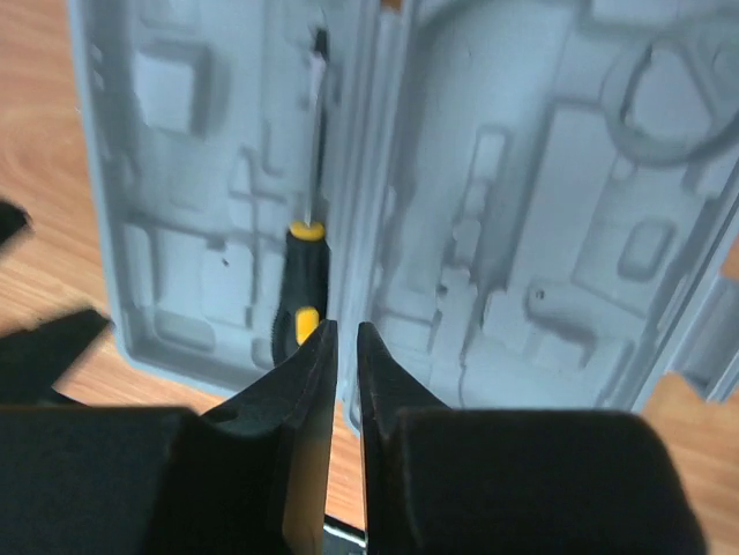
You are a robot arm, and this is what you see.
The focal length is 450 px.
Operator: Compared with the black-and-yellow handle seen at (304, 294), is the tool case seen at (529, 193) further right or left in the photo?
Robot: Right
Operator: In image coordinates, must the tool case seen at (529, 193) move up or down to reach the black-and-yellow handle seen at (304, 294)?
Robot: Down
